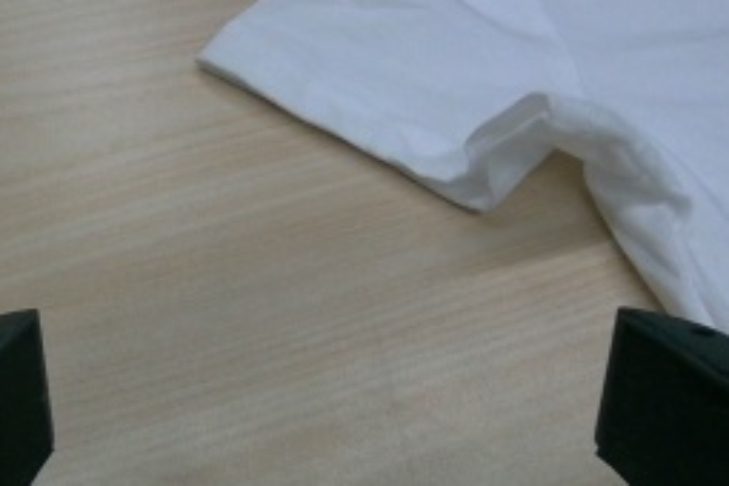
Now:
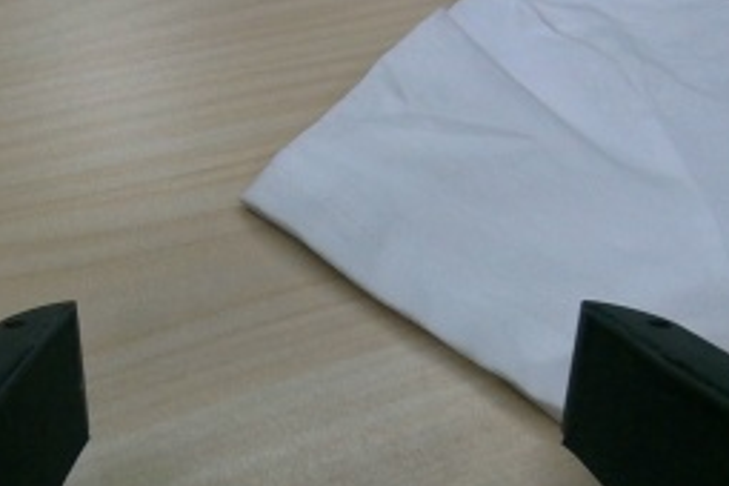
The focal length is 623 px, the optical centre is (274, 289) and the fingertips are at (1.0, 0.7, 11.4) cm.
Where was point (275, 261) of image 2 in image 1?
[222, 102]
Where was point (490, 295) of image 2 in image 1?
[390, 114]
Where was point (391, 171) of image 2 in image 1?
[316, 34]
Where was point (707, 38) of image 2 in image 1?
out of view
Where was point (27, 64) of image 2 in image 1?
out of view
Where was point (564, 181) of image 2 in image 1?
[455, 39]
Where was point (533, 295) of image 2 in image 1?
[424, 113]
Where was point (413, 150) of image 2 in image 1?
[333, 19]
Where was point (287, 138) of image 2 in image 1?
[234, 16]
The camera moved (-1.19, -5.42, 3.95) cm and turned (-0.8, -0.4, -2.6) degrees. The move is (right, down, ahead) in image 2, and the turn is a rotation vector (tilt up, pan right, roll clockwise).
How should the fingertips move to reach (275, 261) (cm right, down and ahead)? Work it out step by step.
Same point in image 1: (222, 102)
Lens distortion: small
With the camera's turn undone = (222, 102) rotated by (0.8, 0.4, 2.6) degrees = (235, 90)
Shift in y = 90 - 261 = -171 px
Pixels from centre = 90 - 289 = -199 px
Depth = (focal length * move down - pixels from centre * move ahead) / shift = (623 * (-5.42) - (-199) * 3.95) / (-171) = (-3376.66 - (-786.05)) / (-171) = -2590.61 / (-171) = 15.1 cm
Right of the camera = (x - centre x) * depth / focal length = (275 - 274) * 15.1 / 623 = 0.0 cm
Down from the camera = (y - centre y) * depth / focal length = (261 - 289) * 15.1 / 623 = -0.7 cm
Offset = (right, down, depth) - fingertips = (0.0, -0.7, 15.1) - (1.0, 0.7, 11.4) = (-1.0, -1.4, 3.7) cm
Between the fingers? no
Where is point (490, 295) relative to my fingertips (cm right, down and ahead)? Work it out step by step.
Same point in image 1: (390, 114)
Lens distortion: small
With the camera's turn undone = (390, 114) rotated by (0.8, 0.4, 2.6) degrees = (403, 110)
Shift in y = 110 - 295 = -185 px
Pixels from centre = 110 - 289 = -179 px
Depth = (focal length * move down - pixels from centre * move ahead) / shift = (623 * (-5.42) - (-179) * 3.95) / (-185) = (-3376.66 - (-707.05)) / (-185) = -2669.61 / (-185) = 14.4 cm
Right of the camera = (x - centre x) * depth / focal length = (490 - 274) * 14.4 / 623 = 5.0 cm
Down from the camera = (y - centre y) * depth / focal length = (295 - 289) * 14.4 / 623 = 0.1 cm
Offset = (right, down, depth) - fingertips = (5.0, 0.1, 14.4) - (1.0, 0.7, 11.4) = (4.0, -0.6, 3.0) cm
Between the fingers? no
